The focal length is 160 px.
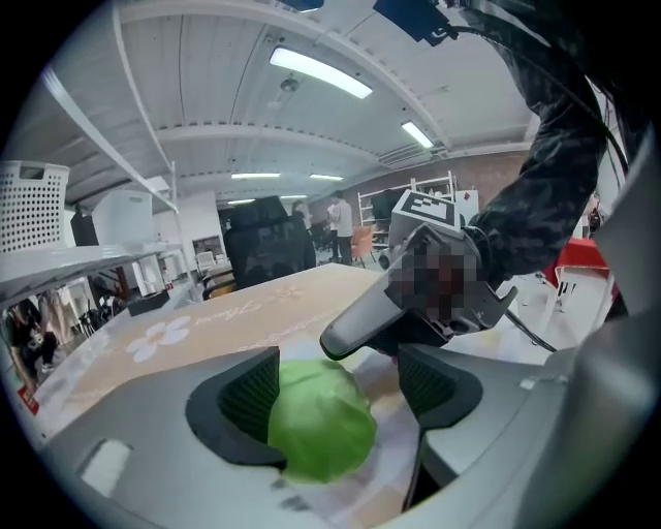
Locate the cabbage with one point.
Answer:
(321, 429)

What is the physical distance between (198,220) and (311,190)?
12.481 feet

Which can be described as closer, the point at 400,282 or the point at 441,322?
the point at 400,282

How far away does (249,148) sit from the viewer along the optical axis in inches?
102.73

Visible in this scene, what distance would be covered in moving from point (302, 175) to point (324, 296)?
489.0 cm

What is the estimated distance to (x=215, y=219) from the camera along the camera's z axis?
13.929 feet

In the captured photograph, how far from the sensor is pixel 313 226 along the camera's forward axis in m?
4.668

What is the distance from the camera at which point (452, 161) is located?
9.515 feet

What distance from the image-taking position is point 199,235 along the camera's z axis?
4011mm

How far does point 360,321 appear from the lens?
0.350 ft

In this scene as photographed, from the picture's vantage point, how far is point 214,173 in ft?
10.458

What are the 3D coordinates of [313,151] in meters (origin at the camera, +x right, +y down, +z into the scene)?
(-0.455, -2.689, 3.219)

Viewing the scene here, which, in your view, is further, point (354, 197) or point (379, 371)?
point (354, 197)

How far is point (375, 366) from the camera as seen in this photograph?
0.156m

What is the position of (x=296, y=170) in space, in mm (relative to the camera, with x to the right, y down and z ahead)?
(-1063, -2786, 4183)

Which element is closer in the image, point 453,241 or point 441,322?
point 453,241

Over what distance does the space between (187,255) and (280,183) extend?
12.368ft

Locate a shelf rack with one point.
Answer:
(62, 270)

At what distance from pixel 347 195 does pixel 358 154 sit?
1683 mm
